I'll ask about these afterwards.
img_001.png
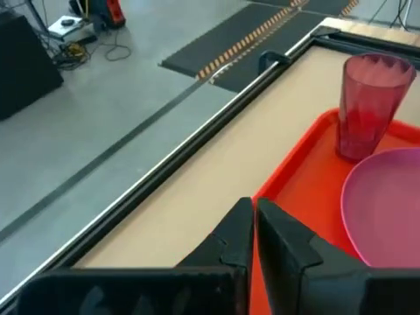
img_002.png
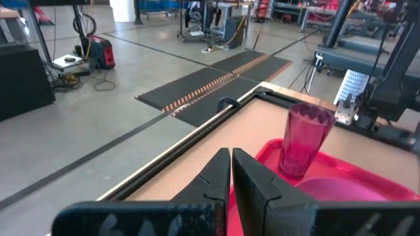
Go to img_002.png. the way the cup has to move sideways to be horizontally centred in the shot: left.
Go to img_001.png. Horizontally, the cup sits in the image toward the right.
